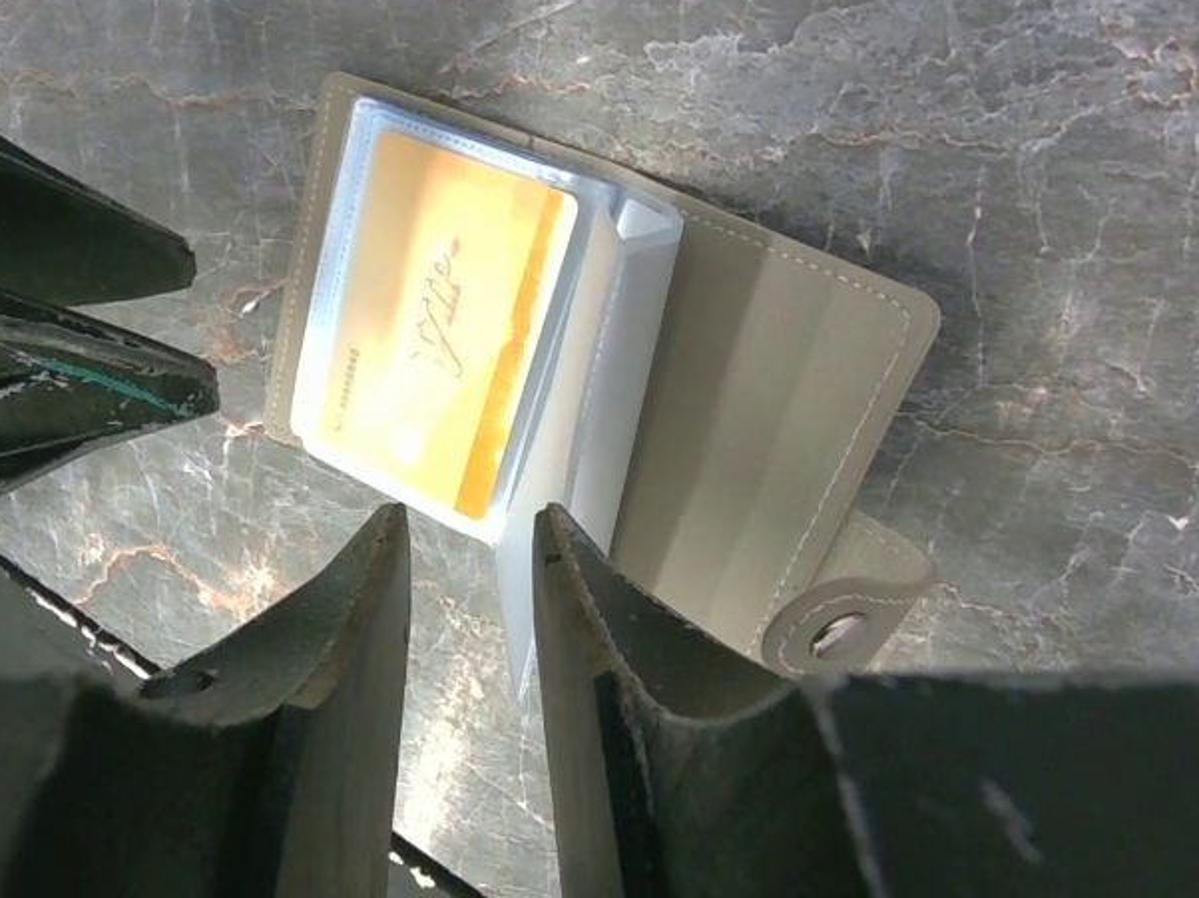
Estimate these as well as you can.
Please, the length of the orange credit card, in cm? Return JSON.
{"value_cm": 8}
